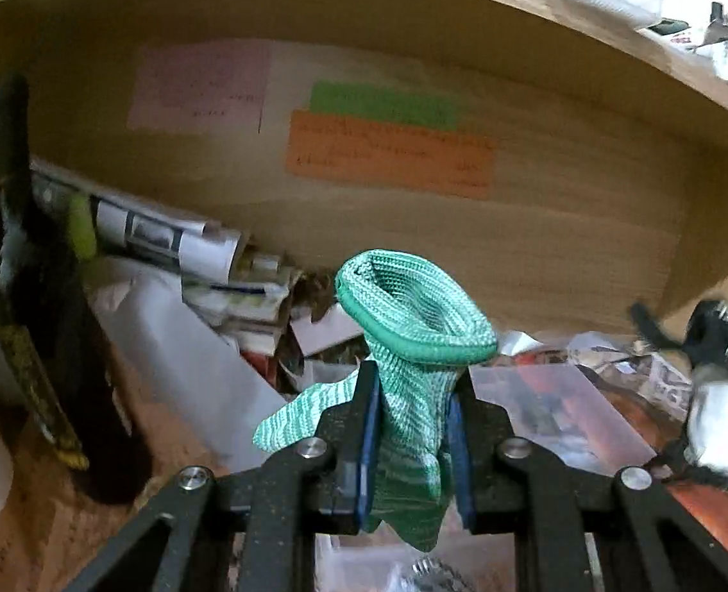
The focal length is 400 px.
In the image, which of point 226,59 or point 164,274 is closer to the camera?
point 164,274

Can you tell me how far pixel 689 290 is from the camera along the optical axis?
0.40 meters

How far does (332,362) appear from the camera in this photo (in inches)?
14.40

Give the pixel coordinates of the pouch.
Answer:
(727, 424)

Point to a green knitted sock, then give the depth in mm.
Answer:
(415, 328), 101 mm

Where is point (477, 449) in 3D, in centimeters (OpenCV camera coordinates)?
(2.4, 3.4, 8.0)

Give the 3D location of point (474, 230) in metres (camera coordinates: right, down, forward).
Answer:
(0.115, -0.068, 0.398)

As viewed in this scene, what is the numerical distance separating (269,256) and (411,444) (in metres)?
0.29

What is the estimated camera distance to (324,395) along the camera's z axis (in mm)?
131

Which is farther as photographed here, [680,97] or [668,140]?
[668,140]

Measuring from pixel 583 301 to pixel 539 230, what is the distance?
12.5 centimetres

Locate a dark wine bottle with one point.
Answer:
(40, 321)

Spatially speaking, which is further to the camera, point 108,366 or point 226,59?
point 226,59

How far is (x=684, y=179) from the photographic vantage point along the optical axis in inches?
14.66

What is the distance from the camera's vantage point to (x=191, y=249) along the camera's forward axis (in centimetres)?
25.3

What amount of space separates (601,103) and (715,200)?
228mm

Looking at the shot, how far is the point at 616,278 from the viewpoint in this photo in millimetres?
435

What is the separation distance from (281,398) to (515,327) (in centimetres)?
29.0

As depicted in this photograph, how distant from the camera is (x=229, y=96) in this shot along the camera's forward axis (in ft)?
1.05

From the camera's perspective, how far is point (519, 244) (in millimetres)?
407
